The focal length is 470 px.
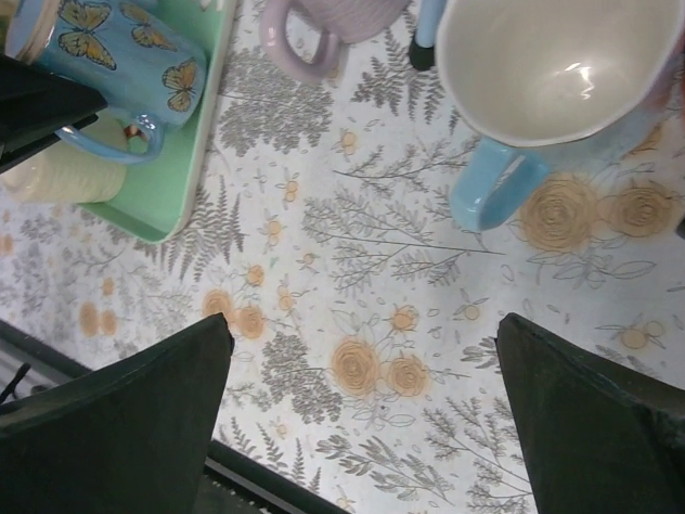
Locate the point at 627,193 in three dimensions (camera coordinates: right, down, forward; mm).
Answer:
(151, -34, 240)

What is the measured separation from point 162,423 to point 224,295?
32.0cm

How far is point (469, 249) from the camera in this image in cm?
28.9

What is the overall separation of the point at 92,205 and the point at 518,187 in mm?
448

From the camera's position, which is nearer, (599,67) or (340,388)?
(599,67)

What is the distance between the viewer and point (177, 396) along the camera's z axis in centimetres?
10.8

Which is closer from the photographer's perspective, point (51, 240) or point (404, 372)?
point (404, 372)

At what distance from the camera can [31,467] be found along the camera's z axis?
0.06 metres

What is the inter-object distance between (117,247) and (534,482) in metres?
0.49

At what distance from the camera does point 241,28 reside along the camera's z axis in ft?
1.31

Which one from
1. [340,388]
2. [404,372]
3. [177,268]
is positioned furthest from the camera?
[177,268]

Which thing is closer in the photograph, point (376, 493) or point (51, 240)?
point (376, 493)

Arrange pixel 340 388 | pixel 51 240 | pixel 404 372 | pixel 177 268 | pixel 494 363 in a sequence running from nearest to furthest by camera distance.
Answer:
1. pixel 494 363
2. pixel 404 372
3. pixel 340 388
4. pixel 177 268
5. pixel 51 240

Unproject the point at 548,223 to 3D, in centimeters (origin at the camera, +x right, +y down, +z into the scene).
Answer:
(11.8, -1.9, 26.2)

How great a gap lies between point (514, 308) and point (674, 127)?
12.5 cm

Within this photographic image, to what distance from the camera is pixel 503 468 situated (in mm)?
278

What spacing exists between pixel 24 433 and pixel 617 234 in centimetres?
26.3

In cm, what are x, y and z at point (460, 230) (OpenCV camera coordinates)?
(7.4, -1.7, 29.2)

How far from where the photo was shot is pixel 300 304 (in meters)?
0.37

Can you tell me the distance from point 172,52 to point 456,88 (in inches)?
10.69

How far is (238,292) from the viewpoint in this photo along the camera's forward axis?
1.325 ft

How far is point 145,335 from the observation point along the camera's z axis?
1.572 feet

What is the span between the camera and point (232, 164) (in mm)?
407
